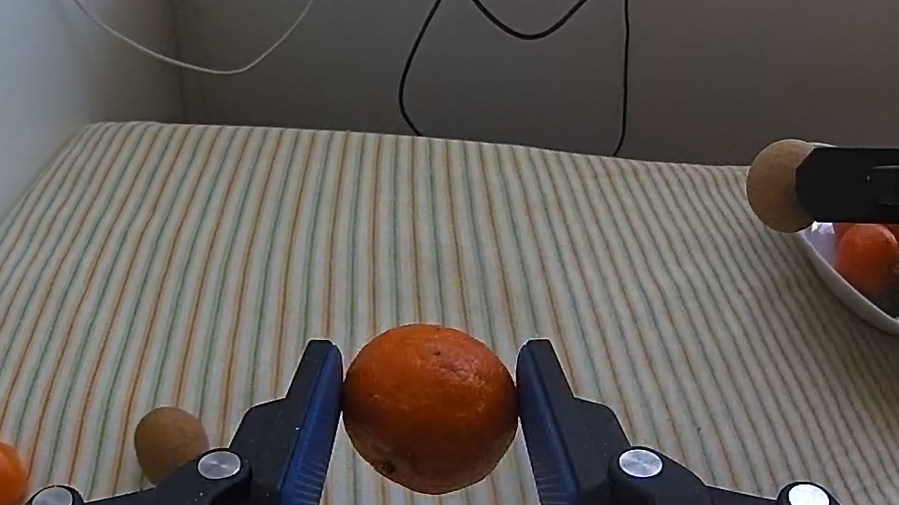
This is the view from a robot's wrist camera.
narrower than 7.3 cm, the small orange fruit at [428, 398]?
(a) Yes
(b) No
(a)

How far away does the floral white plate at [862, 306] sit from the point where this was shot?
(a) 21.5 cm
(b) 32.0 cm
(a)

